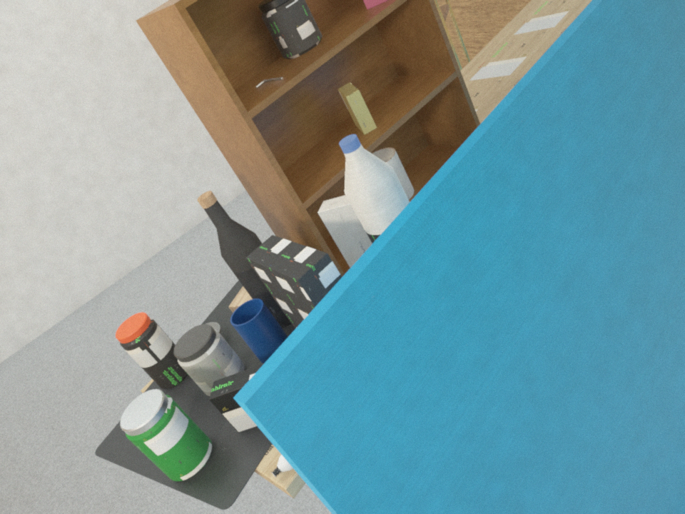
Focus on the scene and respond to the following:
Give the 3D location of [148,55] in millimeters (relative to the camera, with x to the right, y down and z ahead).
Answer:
(-1302, -1349, 3948)

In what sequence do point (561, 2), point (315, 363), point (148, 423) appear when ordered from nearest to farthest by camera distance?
point (315, 363)
point (148, 423)
point (561, 2)

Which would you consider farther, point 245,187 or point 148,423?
point 245,187

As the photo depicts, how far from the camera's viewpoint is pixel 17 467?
2.98 metres

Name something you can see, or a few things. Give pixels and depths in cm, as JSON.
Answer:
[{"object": "jar", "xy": [166, 435], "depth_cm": 90.3}]

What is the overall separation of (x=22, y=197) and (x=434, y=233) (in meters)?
3.88

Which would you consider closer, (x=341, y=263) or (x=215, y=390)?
(x=215, y=390)

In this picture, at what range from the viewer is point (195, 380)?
106.7 cm

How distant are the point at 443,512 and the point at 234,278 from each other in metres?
2.84

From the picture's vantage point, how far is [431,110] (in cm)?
137.3

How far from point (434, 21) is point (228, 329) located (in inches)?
29.95

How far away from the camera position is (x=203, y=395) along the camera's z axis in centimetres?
111.0

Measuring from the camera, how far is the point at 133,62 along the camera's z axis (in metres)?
3.92

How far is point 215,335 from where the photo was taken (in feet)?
3.48

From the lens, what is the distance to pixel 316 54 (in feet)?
3.49

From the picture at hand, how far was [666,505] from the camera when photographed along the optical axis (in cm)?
134.8

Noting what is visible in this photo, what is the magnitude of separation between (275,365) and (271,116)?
747mm

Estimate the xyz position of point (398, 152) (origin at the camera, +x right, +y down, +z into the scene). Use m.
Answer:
(0.135, -0.251, 1.417)
